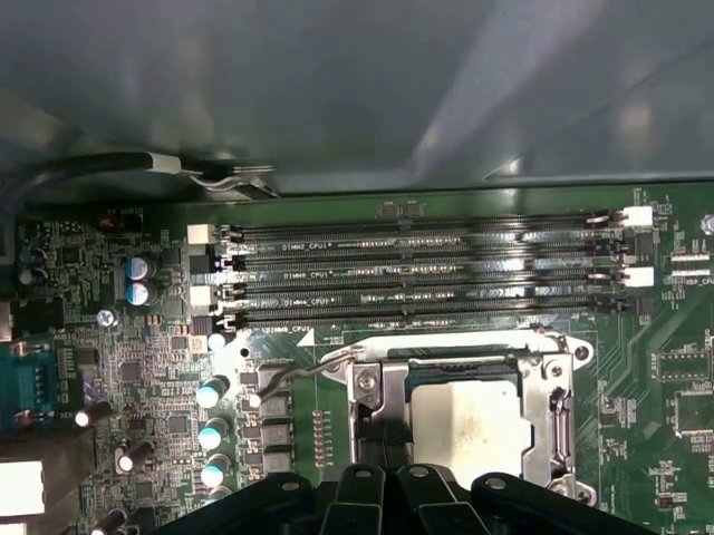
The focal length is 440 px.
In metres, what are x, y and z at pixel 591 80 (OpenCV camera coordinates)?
(0.039, -0.032, 0.073)

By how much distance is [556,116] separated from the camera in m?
0.09

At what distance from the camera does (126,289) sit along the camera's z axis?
160 mm

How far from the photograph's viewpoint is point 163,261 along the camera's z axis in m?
0.16

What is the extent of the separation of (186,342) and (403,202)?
0.10m

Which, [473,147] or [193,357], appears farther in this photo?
[193,357]

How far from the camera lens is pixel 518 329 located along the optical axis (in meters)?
0.17

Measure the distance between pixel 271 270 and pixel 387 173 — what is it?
0.179 ft

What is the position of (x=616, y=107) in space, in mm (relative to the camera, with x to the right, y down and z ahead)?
(51, -33, 86)

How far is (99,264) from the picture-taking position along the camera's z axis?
0.535ft

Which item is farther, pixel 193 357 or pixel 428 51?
pixel 193 357

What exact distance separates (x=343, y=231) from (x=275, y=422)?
0.07m

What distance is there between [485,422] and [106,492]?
0.476 feet

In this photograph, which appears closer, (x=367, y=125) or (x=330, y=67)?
(x=330, y=67)

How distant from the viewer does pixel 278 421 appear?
16.3 centimetres

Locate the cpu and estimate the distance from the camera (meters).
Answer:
(473,418), 0.160 meters

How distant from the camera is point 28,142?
0.09 m

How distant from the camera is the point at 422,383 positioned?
16.0cm
